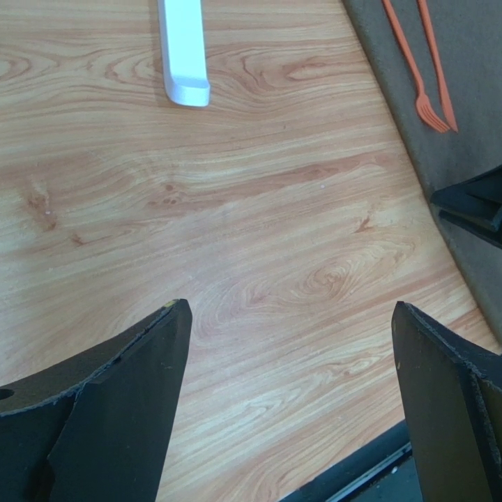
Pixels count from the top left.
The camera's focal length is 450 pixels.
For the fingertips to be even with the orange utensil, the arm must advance 14.2 in.
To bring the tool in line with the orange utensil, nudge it right.
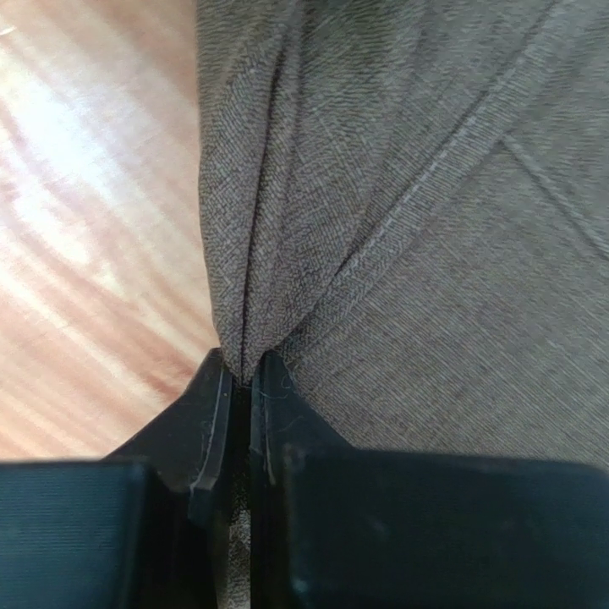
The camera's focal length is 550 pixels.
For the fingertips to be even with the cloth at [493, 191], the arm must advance 1.3 in.
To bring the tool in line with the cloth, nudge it right.
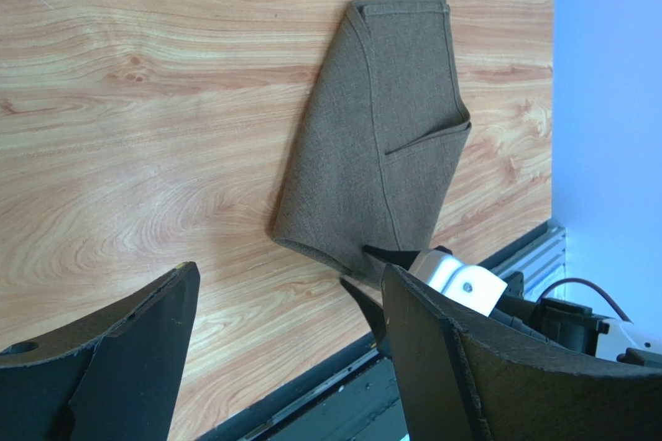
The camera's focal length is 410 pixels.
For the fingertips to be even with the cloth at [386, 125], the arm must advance 10.3 in.
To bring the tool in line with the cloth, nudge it right.
